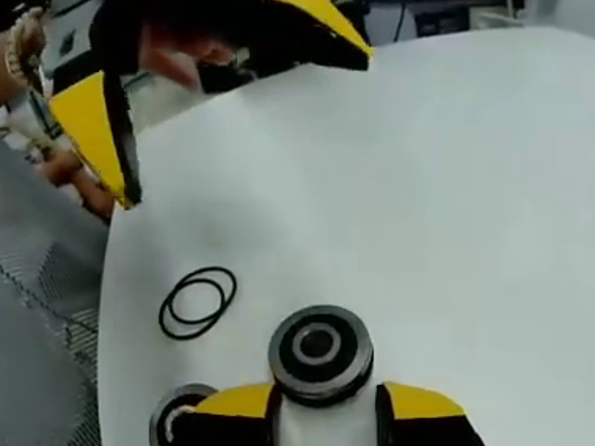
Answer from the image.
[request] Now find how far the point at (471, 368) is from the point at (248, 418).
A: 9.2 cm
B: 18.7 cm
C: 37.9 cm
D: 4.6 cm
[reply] A
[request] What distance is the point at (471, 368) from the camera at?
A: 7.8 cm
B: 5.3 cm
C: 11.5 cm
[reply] C
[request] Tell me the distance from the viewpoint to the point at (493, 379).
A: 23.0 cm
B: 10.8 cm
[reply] B
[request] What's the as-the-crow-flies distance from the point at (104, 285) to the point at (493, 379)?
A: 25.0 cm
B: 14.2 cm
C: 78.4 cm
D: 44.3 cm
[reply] A
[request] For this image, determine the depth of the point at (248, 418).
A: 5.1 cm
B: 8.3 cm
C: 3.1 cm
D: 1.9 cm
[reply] B
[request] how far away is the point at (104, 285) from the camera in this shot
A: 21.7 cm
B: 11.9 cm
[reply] A
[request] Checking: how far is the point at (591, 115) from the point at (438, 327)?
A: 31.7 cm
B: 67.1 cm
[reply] A
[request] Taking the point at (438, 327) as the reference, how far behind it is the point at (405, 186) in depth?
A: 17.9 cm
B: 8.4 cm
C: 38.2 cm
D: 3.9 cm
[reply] B
